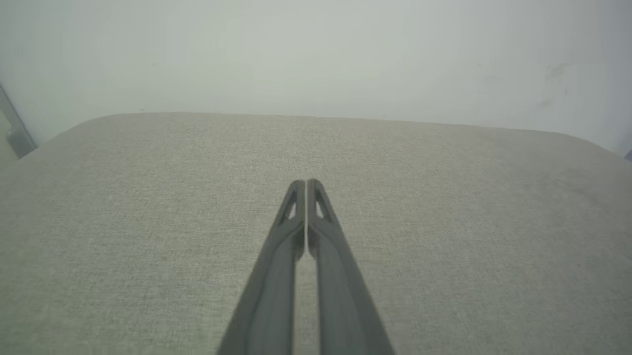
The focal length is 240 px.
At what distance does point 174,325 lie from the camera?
0.519 feet

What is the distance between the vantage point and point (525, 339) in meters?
0.172

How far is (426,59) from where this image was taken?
586mm

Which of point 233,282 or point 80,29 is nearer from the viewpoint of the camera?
point 233,282

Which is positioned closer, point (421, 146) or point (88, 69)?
point (421, 146)

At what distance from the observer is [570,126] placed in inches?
28.40

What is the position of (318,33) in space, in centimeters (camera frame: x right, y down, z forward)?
(0.8, -30.0, 53.9)

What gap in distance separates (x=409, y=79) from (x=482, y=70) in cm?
19.3

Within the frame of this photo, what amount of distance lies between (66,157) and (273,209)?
30.1 cm

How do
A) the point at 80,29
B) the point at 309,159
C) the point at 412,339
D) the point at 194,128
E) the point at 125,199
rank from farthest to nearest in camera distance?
the point at 80,29, the point at 194,128, the point at 309,159, the point at 125,199, the point at 412,339

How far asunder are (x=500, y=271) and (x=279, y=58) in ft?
1.820

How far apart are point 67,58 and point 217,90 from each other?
1.155 ft

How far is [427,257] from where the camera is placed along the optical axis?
217 mm

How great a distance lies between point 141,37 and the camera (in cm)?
52.3

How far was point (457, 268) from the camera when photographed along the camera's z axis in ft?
0.691

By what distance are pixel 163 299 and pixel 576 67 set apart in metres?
1.003

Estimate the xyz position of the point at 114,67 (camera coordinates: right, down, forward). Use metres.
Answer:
(-0.475, -0.238, 0.554)

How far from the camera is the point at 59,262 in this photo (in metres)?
0.184

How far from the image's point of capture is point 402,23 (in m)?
0.538

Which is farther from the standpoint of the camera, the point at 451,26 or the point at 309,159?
the point at 451,26

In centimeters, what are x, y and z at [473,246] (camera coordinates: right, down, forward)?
(15.3, 7.7, 23.0)

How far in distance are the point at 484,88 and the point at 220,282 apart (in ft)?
2.484

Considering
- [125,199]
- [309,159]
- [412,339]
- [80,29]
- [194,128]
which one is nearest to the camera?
[412,339]
